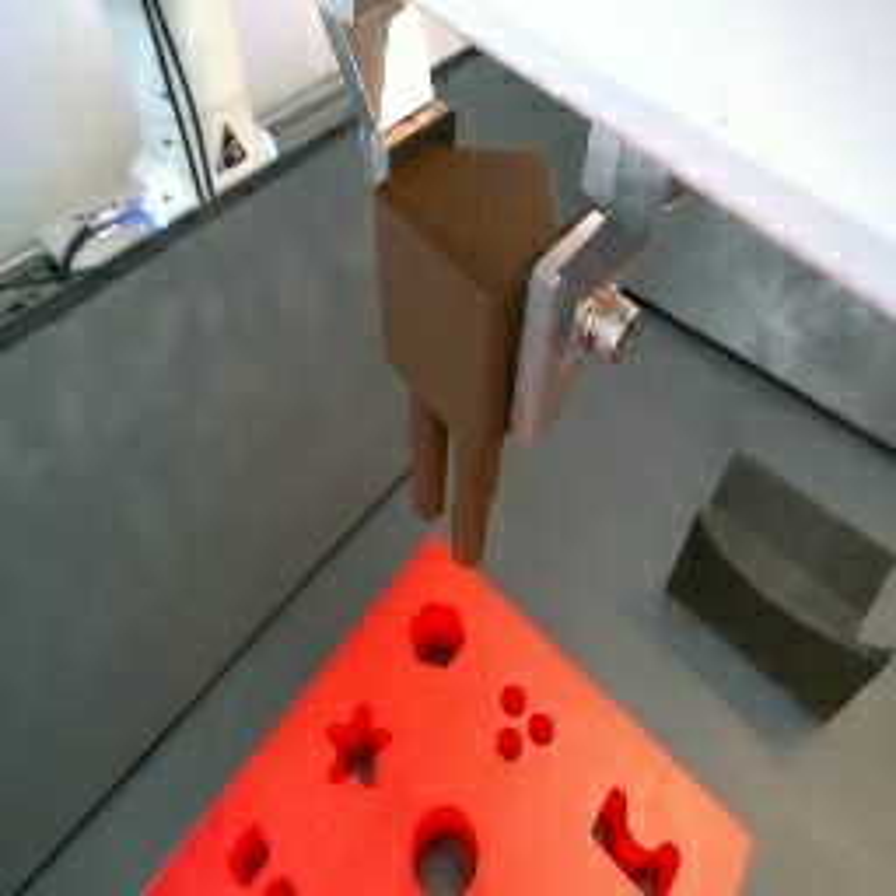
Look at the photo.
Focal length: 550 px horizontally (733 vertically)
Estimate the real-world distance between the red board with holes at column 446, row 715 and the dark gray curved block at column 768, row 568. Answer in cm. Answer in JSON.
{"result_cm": 27.4}
